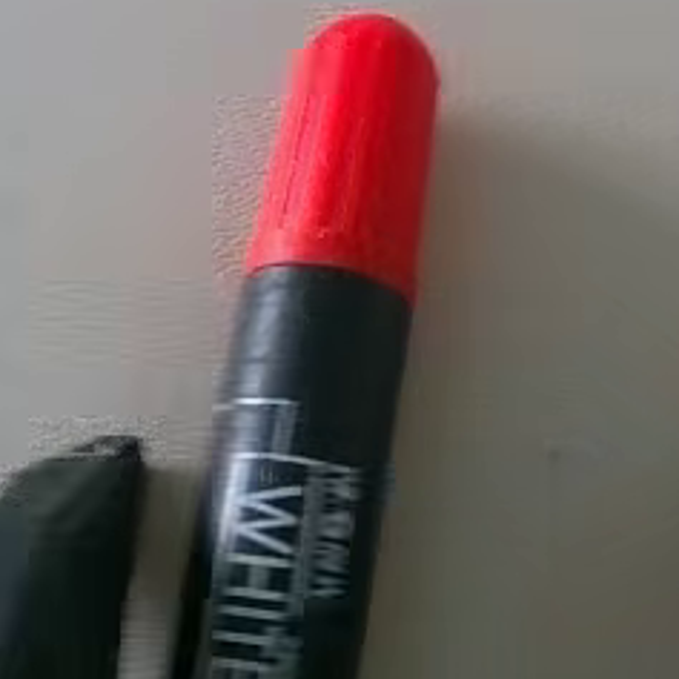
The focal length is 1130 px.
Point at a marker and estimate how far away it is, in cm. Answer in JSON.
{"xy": [290, 459], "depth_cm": 11.2}
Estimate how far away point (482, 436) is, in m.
0.129
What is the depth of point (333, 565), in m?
0.111
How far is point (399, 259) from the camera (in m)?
0.120
